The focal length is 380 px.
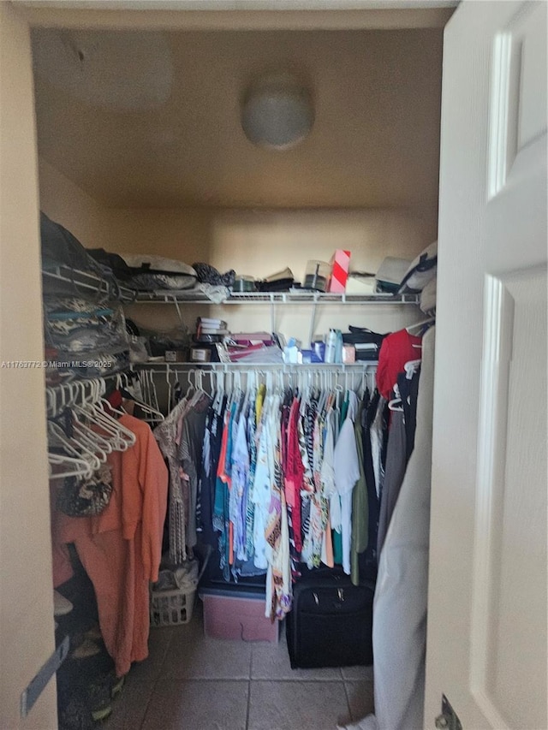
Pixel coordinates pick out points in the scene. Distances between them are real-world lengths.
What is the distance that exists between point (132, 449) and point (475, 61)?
148cm

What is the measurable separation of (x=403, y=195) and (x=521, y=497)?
1967mm

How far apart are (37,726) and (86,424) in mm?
922

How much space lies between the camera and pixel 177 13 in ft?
1.99

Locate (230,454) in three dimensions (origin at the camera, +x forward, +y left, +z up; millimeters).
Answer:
(1801, 207, -426)

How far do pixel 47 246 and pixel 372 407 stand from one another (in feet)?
4.81

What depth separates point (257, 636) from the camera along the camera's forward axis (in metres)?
1.89

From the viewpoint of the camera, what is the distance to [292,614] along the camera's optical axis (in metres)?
1.75

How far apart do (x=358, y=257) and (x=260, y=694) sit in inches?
88.5

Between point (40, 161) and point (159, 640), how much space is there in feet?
7.53

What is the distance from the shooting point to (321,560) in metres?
1.79

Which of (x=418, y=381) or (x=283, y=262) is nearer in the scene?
(x=418, y=381)

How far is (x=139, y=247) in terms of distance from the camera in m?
2.30

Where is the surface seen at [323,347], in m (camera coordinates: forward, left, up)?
(2.08, -0.27, 0.10)

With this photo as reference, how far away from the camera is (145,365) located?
213cm

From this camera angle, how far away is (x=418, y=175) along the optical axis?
5.86ft

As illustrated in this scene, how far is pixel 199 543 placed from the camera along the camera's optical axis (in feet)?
6.90

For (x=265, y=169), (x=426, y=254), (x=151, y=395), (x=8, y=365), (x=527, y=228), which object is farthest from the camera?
(x=151, y=395)

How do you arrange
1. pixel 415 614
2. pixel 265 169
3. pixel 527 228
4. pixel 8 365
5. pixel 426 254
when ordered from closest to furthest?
pixel 527 228, pixel 8 365, pixel 415 614, pixel 426 254, pixel 265 169

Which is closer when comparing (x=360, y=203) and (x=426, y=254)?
(x=426, y=254)

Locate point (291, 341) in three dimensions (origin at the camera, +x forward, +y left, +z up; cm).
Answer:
(213, -10, 14)

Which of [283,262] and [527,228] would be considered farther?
[283,262]

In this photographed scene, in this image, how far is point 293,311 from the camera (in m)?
2.29
